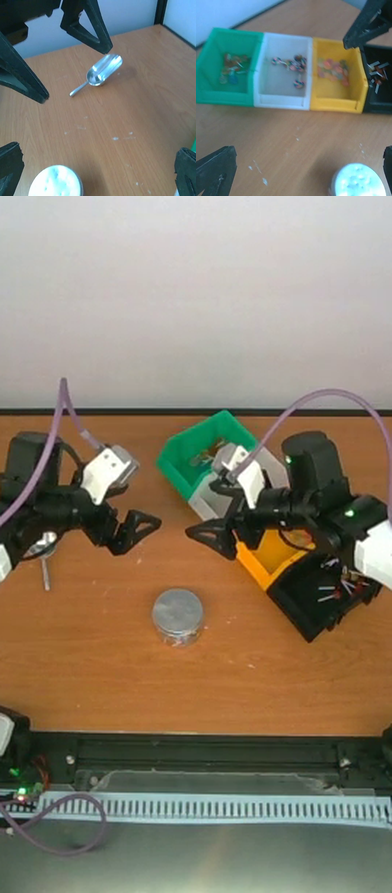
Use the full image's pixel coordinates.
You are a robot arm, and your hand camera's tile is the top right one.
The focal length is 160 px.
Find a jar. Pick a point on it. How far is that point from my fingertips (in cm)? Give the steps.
Where the fingertips would meet: at (309, 156), depth ≈ 9.5 cm
Jar: at (356, 182), depth ≈ 25.2 cm
Ahead = object depth − fingertip depth = 25.2 − 9.5 = 15.7 cm
Right of the fingertips ≈ 7.5 cm
Down from the fingertips ≈ 9.8 cm
Straight-line distance = √(ahead² + right² + down²) = √(15.7² + 7.5² + 9.8²) = 20.0 cm
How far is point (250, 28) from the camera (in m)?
0.514
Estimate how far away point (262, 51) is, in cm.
36.1
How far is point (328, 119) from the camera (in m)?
0.379
